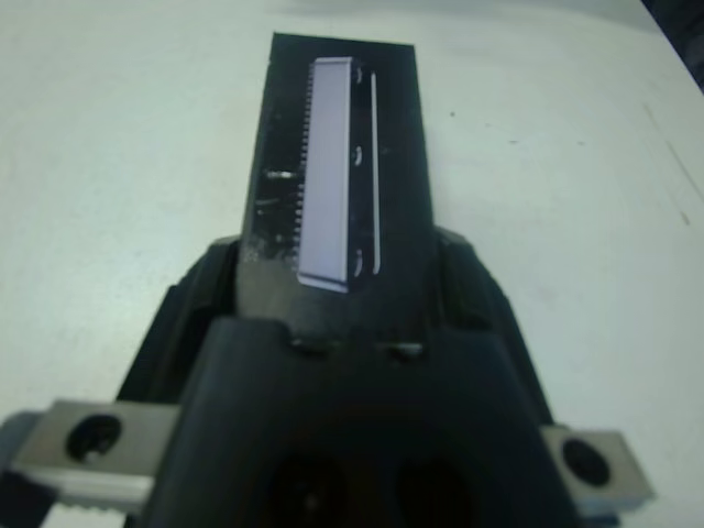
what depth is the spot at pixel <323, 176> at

About 9.9cm.

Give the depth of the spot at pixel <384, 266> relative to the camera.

The depth is 8.8cm.

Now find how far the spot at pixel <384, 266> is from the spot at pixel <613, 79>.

About 20.5cm, straight-line.

